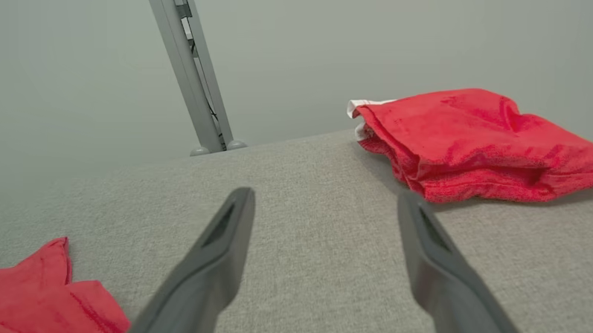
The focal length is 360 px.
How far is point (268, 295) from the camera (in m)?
0.207
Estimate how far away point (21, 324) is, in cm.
17.9
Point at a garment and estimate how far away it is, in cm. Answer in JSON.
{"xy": [466, 148], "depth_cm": 25.0}
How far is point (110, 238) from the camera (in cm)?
27.1
